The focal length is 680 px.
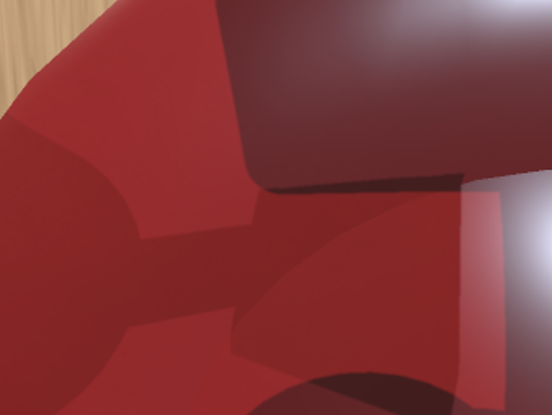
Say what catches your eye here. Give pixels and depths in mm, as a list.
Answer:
- plate (417,239): 117 mm

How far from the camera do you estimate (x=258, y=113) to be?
10.0 centimetres

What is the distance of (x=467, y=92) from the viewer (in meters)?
0.102

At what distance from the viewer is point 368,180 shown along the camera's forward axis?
0.110 m

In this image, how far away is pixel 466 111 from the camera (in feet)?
0.342
